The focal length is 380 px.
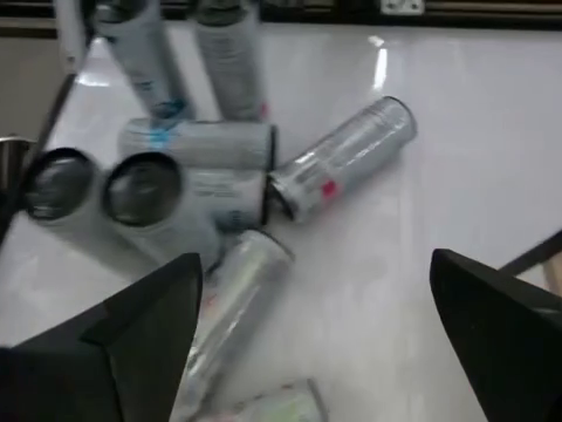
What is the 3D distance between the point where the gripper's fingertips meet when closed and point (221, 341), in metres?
0.209

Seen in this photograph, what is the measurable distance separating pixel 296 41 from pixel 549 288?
1.386 ft

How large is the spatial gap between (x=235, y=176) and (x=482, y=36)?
38.7 cm

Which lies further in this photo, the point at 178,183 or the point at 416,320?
the point at 416,320

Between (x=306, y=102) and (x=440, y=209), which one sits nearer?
(x=440, y=209)

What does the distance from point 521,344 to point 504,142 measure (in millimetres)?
416

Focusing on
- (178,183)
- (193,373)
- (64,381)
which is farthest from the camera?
(193,373)

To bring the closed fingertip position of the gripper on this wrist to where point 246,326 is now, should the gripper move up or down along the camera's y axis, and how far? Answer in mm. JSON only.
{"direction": "down", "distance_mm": 75}

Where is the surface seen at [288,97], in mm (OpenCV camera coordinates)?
(9, -139, 467)

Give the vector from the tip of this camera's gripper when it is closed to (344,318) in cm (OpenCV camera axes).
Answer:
(4.9, 8.1, 24.1)

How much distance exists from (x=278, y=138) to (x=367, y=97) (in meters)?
0.121

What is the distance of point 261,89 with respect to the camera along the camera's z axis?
1.247ft

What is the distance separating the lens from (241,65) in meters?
0.335

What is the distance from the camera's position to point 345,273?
0.368 m

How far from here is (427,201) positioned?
15.57 inches

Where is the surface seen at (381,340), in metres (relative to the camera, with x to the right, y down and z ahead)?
(0.090, 0.116, 0.340)

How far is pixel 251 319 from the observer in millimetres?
310

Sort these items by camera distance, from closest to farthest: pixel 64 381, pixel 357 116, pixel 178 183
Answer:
pixel 64 381
pixel 178 183
pixel 357 116

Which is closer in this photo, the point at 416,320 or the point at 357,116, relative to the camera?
the point at 416,320

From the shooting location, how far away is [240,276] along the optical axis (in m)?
0.314

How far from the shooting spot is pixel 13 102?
156.0 centimetres

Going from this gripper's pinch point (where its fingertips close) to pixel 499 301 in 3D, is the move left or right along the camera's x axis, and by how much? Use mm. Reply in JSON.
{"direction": "right", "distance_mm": 34}

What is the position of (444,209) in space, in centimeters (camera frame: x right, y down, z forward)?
(16.8, -0.2, 39.0)

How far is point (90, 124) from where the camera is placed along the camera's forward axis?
0.466 metres

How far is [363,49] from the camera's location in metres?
0.494

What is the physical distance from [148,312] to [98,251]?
0.237 metres
